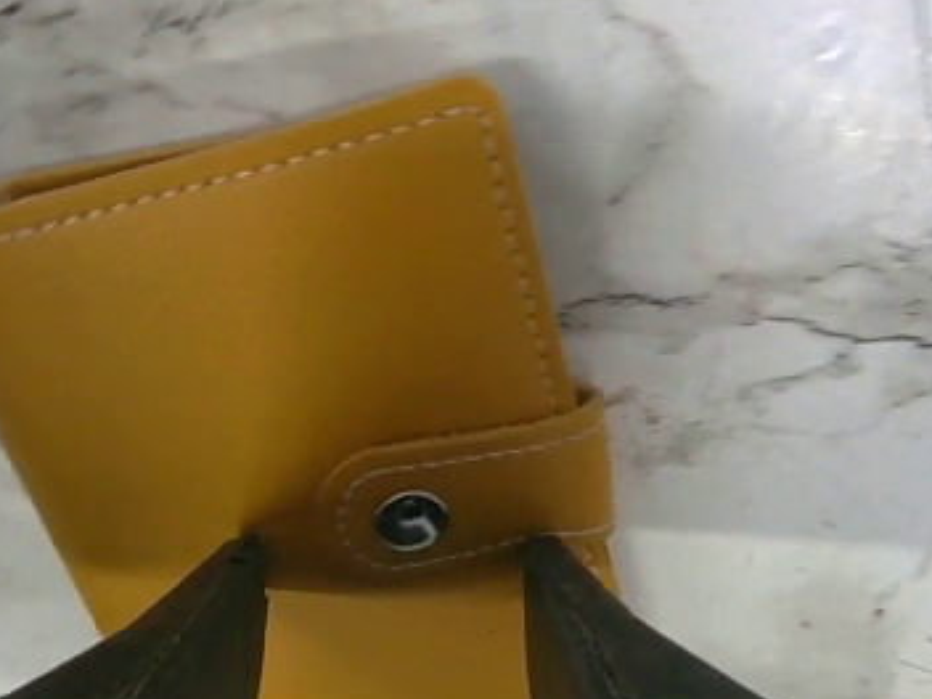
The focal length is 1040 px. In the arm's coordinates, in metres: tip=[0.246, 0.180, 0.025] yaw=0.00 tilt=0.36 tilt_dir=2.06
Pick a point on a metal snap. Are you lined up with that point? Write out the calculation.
Metal snap: at (414, 517)
Spot straight below the gripper: (401, 561)
Error right in the image: about 0.003 m
Error up in the image: about 0.008 m
Image right, in the arm's axes = (cos(yaw), sin(yaw)) = (cos(0.00), sin(0.00)) = (1.000, 0.000)
Image up, in the arm's axes = (-sin(yaw), cos(yaw)) = (0.000, 1.000)
Move = error right * image right + error up * image up = 0.003 * (1.000, 0.000) + 0.008 * (0.000, 1.000) = (0.003, 0.008) m
New position = tip + move = (0.246, 0.180) + (0.003, 0.008) = (0.249, 0.188) m
Distance to move = sqrt(0.003^2 + 0.008^2) = 0.009 m
Lined up (within 0.02 m)? 0.009 < 0.02, so yes
